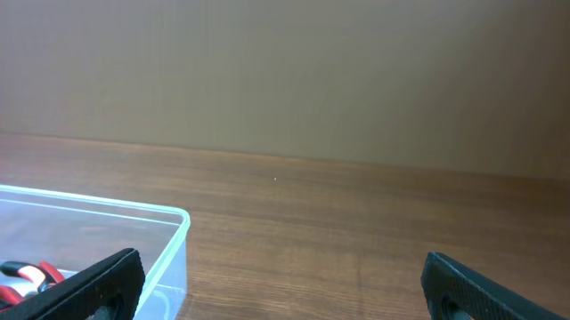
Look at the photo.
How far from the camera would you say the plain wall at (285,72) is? 567 mm
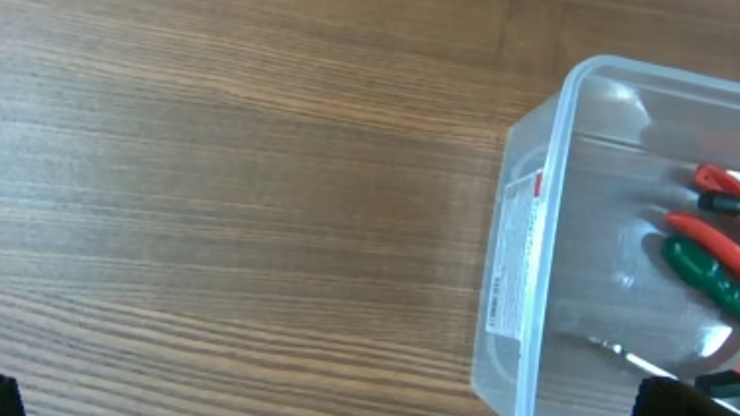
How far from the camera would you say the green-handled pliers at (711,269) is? 385 mm
